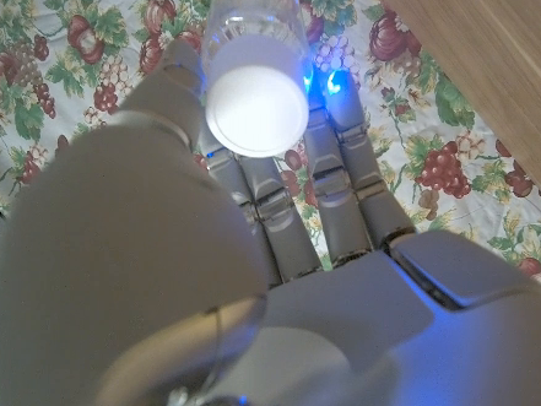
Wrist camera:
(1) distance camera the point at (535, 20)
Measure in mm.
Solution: 220 mm
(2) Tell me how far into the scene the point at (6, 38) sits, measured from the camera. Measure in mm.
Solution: 631 mm
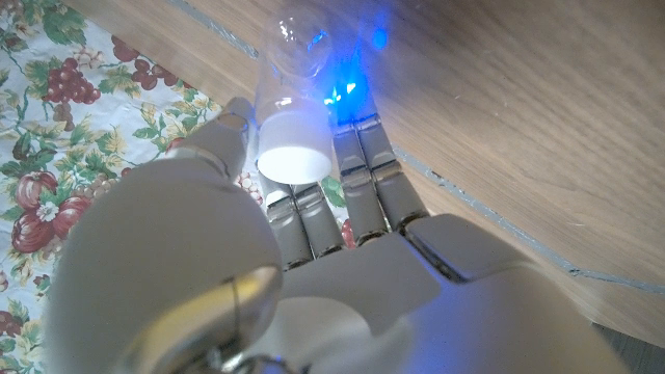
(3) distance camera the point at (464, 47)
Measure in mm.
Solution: 106 mm
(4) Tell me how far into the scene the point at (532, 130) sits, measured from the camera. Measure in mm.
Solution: 125 mm
